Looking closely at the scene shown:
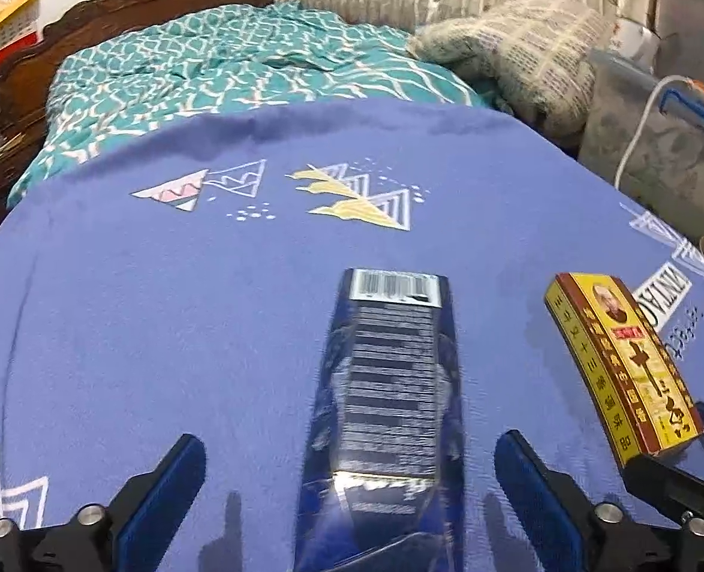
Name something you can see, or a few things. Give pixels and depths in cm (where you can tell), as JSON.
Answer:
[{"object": "teal quilt", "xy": [219, 68]}, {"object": "blue patterned cloth", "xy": [122, 326], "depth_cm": 19.0}, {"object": "dark blue drink carton", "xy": [387, 446], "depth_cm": 9.2}]

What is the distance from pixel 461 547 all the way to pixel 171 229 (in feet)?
0.938

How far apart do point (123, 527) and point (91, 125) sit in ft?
2.702

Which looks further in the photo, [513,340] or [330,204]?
[330,204]

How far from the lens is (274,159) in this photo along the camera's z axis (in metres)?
0.380

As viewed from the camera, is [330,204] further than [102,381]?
Yes

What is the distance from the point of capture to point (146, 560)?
0.189 feet

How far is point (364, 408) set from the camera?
3.97 inches

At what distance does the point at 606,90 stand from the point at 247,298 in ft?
2.264

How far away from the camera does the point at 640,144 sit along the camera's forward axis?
46.3 centimetres

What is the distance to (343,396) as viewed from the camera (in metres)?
0.104

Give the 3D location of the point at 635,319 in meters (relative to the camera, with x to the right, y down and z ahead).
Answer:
(0.170, 0.013, 0.173)

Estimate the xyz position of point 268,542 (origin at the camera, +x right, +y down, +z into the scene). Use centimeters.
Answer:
(-3.2, 9.4, 11.0)

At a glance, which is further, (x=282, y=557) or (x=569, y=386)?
(x=569, y=386)

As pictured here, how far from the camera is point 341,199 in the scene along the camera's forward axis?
0.300m

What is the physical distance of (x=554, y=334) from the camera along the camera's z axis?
0.193 m

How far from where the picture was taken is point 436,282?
0.142 metres

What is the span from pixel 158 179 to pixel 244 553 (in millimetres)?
370
